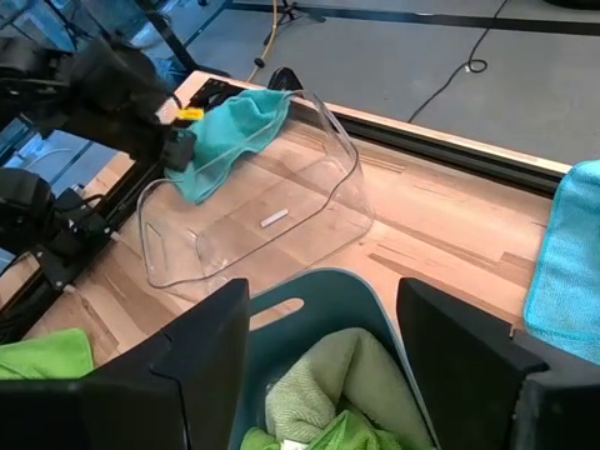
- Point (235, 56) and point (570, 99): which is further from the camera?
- Point (235, 56)
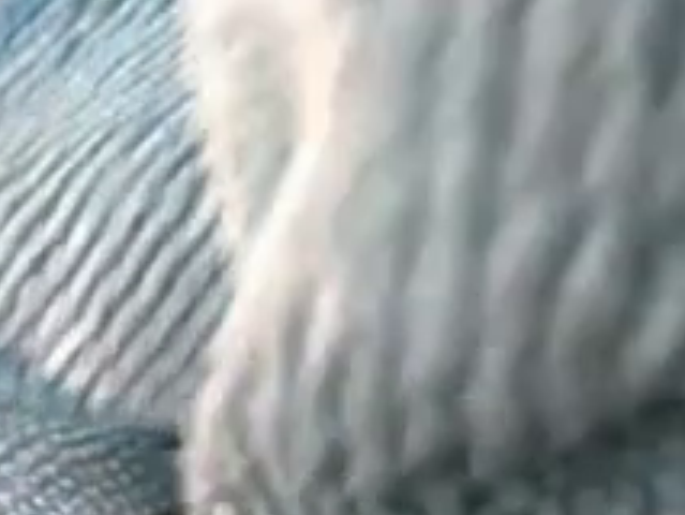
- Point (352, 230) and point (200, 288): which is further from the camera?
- Point (200, 288)
